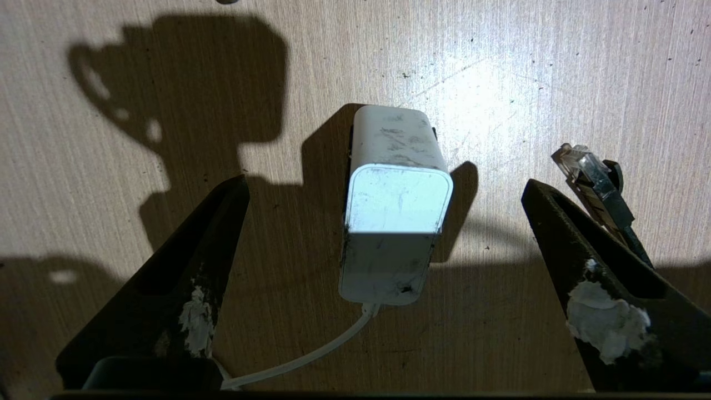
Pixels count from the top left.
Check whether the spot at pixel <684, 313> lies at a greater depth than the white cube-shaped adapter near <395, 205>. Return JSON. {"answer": false}
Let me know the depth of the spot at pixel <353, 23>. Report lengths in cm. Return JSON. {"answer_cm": 13.6}
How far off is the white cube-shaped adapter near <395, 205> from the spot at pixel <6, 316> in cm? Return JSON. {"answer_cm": 21.0}
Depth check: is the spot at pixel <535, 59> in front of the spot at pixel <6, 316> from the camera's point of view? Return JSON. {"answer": true}
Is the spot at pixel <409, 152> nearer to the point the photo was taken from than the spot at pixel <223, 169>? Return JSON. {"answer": true}
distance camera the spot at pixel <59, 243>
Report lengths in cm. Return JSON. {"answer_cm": 16.6}
